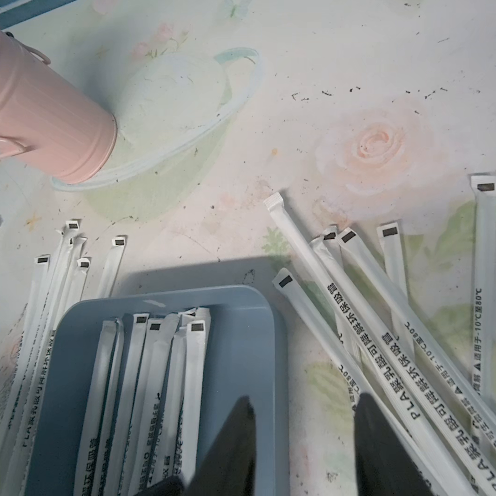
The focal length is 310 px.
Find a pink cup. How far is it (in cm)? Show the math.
Location: (23, 114)
Opposite edges: (7, 156), (64, 79)
Apparent span = √((64 - 7)² + (156 - 79)²) = 96 px
Actual span ≈ 8.8 cm
Depth = focal length × actual span / apparent span = 310 × 8.8 / 96 = 28.4 cm
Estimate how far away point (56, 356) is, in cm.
25.2
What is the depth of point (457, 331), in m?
0.20
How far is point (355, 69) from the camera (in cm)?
29.2
